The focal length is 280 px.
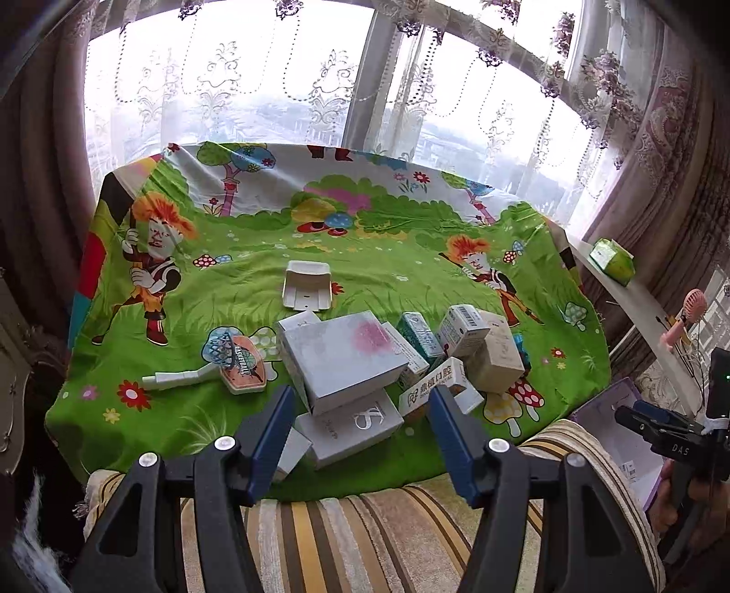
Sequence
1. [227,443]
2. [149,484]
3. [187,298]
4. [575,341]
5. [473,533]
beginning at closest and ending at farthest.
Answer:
[149,484] < [227,443] < [473,533] < [187,298] < [575,341]

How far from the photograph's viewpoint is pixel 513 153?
2.079 feet

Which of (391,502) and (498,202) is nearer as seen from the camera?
(391,502)

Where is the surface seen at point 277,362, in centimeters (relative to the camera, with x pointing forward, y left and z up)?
(28.6, 8.7, -5.0)

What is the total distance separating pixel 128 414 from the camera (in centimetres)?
17.2

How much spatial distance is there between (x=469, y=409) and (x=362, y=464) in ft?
0.370

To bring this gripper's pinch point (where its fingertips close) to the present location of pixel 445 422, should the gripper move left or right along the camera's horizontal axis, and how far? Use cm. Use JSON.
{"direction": "right", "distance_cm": 3.1}

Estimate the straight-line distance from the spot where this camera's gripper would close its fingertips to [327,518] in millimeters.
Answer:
100

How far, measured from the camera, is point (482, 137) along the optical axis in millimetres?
603

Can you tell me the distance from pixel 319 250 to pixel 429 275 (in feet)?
0.641

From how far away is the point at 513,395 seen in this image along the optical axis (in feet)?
1.046

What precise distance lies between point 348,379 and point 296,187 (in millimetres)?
448

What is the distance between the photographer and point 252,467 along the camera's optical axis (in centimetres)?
6.9

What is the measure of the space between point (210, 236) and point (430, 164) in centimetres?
56.5

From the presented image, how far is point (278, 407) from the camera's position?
98 mm

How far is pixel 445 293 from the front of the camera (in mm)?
448

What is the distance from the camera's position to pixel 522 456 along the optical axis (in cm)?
6.7

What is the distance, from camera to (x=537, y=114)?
1.715 ft

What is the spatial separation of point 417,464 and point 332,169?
0.570 metres

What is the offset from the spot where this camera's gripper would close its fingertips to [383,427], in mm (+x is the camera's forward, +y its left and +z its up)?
(92, -20, -59)

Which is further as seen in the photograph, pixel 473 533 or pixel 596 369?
pixel 596 369

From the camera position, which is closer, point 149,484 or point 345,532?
point 149,484

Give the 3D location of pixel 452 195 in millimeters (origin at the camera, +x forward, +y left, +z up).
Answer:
(644, -235, 307)

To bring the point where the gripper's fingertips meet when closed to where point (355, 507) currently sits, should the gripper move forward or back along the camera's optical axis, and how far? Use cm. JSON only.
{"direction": "forward", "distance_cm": 3.0}

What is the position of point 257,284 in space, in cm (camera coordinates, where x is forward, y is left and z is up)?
(36.6, 14.1, 4.2)

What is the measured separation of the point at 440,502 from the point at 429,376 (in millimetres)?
119

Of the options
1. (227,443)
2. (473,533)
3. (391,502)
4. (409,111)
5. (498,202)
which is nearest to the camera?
(227,443)
